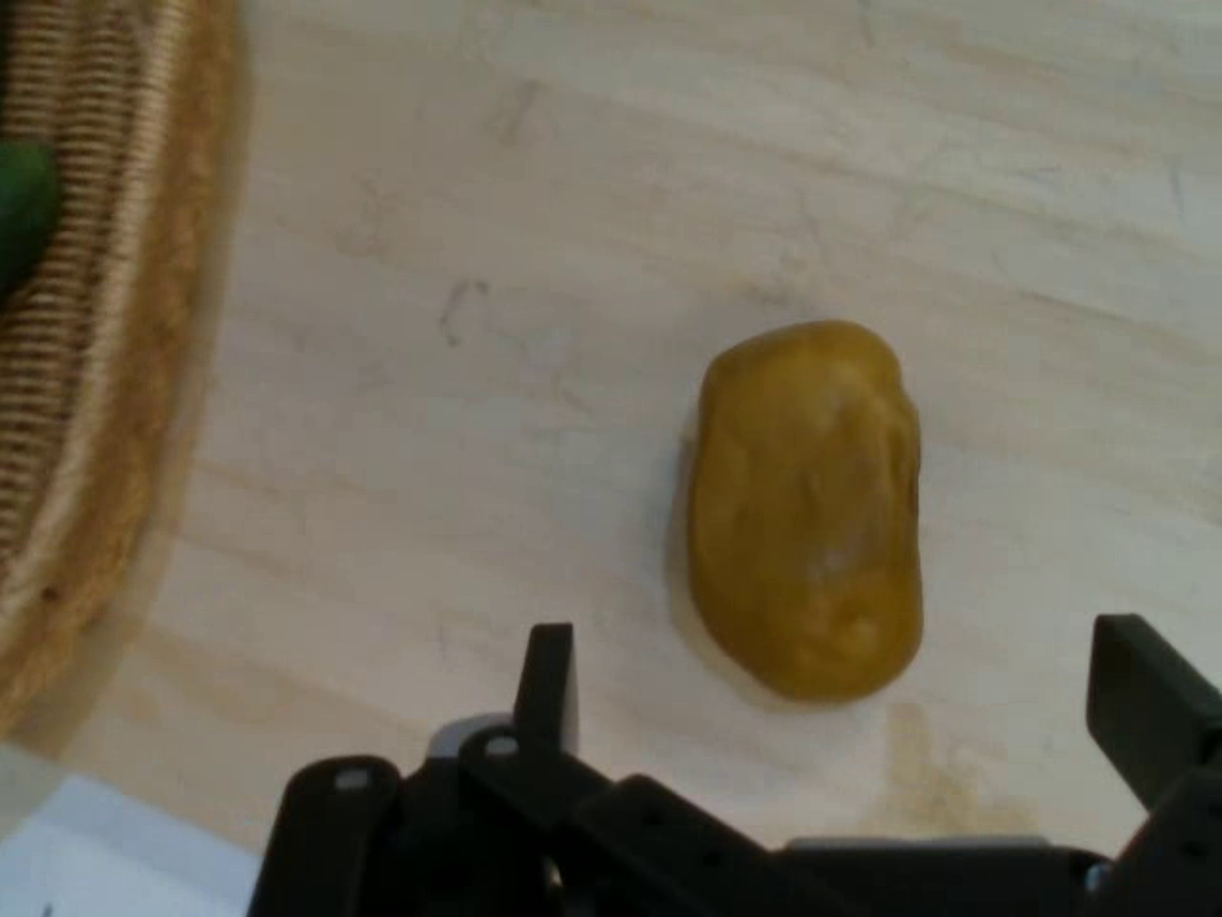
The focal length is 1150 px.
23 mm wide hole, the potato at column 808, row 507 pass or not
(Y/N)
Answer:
N
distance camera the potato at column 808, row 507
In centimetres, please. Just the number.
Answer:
27.0
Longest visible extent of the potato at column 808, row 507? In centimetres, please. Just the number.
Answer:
9.3
